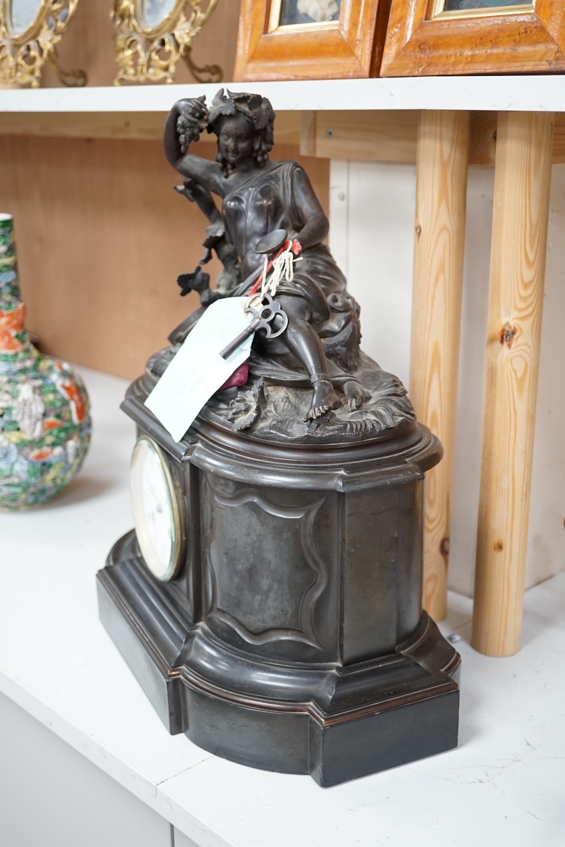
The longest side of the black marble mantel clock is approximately 47.7 centimeters.
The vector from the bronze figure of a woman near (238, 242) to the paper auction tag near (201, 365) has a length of 11.2 centimeters.
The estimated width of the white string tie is 2.3 centimeters.
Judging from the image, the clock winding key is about 5.4 centimeters long.
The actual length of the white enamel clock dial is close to 11.2 centimeters.
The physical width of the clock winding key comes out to 2.7 centimeters.
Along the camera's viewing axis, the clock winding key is 94.5 centimeters out.
